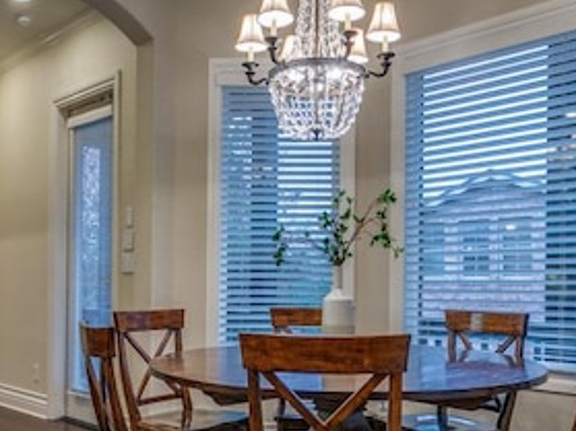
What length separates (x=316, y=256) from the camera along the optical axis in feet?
14.4

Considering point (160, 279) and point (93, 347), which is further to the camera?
point (160, 279)

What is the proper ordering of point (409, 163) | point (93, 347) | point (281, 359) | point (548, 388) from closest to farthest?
point (281, 359)
point (93, 347)
point (548, 388)
point (409, 163)

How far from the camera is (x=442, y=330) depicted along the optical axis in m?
3.93

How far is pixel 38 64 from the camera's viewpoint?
18.7 ft

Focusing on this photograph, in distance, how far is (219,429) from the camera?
9.06 feet

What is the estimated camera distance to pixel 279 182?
443 cm

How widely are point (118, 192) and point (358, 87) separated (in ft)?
7.39

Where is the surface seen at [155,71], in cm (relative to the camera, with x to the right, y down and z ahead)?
(-87, -92, 439)

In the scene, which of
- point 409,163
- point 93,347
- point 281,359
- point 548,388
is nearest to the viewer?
point 281,359

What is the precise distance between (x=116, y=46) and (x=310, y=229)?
1.93m

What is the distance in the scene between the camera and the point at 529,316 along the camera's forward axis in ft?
11.2

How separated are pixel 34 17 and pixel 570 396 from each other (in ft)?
14.6

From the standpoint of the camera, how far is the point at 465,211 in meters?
3.92

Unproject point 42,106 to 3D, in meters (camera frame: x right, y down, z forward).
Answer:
(-2.06, -0.90, 5.58)

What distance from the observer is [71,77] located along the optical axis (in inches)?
207

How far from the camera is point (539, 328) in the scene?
11.7 ft

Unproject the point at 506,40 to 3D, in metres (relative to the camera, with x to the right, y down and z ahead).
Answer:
(1.17, -0.94, 3.83)

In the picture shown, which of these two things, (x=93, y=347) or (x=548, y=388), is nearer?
(x=93, y=347)

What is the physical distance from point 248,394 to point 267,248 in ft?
8.31

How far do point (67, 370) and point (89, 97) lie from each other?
2.14 m

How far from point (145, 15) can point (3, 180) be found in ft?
8.25
